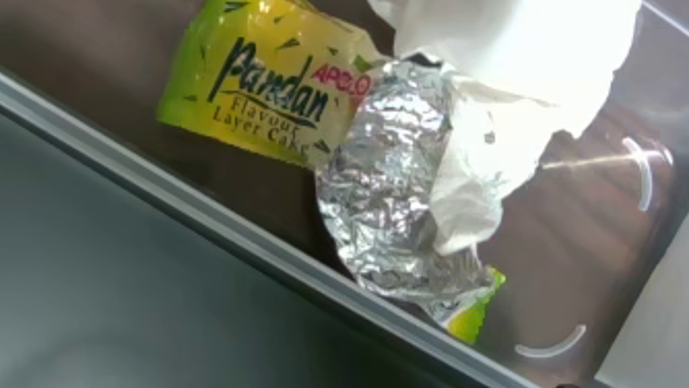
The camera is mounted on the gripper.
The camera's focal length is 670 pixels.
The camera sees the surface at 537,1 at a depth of 0.205 meters.
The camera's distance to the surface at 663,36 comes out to 0.230 meters.
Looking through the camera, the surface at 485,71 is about 0.234 meters away.
